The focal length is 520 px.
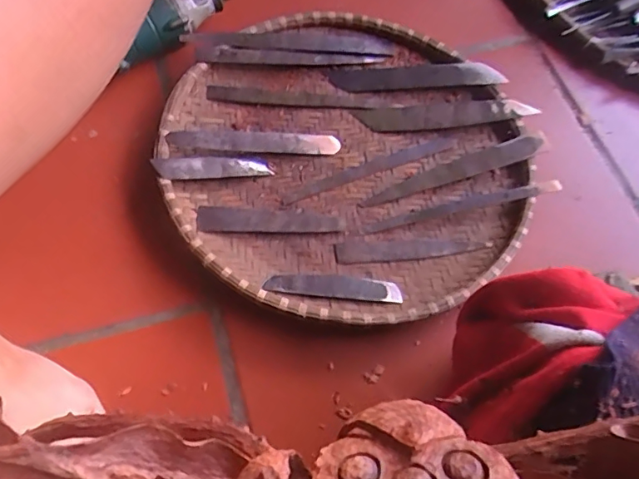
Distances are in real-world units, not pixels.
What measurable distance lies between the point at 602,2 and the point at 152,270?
53.6 cm

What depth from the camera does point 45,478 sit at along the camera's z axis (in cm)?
11.8

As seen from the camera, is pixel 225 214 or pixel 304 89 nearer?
pixel 225 214

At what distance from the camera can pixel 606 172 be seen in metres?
0.491

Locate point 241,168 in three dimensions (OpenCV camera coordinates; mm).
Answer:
(-72, -65, 478)

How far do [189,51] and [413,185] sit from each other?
0.846 feet

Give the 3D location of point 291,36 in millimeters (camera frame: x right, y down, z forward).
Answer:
(-29, -210, 537)

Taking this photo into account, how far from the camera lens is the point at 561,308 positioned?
0.963ft

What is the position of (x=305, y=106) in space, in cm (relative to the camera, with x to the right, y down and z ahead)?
(-1.4, -13.4, 52.2)

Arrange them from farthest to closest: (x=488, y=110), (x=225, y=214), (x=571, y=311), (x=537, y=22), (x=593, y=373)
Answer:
(x=537, y=22) → (x=488, y=110) → (x=225, y=214) → (x=571, y=311) → (x=593, y=373)

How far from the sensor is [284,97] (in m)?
0.524

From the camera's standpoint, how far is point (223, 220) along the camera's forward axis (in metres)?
0.456

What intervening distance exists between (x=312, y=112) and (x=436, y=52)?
149 millimetres

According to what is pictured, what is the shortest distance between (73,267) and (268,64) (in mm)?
272

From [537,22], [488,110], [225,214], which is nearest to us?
[225,214]

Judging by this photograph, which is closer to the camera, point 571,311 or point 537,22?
point 571,311

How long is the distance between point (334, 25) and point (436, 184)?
0.212 metres

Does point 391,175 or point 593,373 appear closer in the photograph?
point 593,373

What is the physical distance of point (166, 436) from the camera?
0.135m

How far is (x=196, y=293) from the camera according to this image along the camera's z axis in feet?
1.450

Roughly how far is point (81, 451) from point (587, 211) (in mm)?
480

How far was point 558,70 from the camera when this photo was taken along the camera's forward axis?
1.805 ft

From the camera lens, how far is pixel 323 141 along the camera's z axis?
0.496 meters
